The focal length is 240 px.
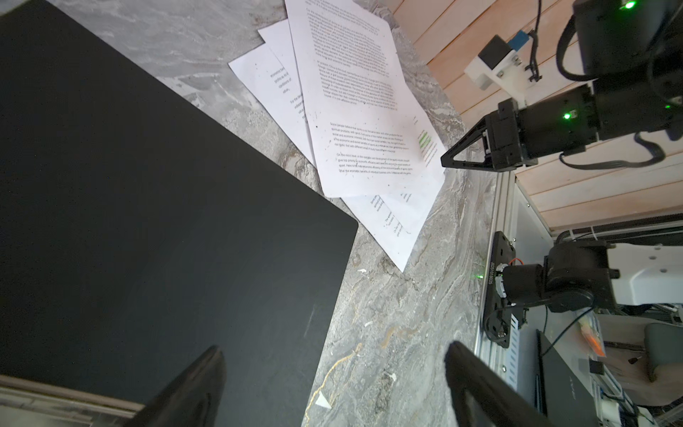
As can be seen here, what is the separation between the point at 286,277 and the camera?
0.225 m

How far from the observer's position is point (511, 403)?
0.206 ft

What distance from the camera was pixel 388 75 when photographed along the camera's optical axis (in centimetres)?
39.3

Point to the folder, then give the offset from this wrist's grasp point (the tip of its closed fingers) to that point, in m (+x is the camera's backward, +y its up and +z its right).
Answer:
[148,184], offset (-0.087, 0.076, -0.141)

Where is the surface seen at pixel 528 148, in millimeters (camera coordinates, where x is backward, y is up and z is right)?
(-268, 74, 218)

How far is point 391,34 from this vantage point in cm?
42.7

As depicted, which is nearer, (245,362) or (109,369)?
(109,369)

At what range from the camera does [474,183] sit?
0.484m

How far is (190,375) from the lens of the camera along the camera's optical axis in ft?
0.248

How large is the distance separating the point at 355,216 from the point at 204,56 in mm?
215

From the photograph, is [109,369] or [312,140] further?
[312,140]

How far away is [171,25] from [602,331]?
1169 mm

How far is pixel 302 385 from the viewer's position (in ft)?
0.696

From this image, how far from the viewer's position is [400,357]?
28.3 centimetres

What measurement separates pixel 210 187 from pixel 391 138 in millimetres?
264

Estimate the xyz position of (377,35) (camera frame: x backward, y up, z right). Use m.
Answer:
(-0.399, 0.287, 0.071)

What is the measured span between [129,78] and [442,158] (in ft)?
1.190

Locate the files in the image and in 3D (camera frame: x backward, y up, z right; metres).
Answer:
(361,111), at (-0.338, 0.143, 0.039)

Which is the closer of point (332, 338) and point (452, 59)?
point (332, 338)
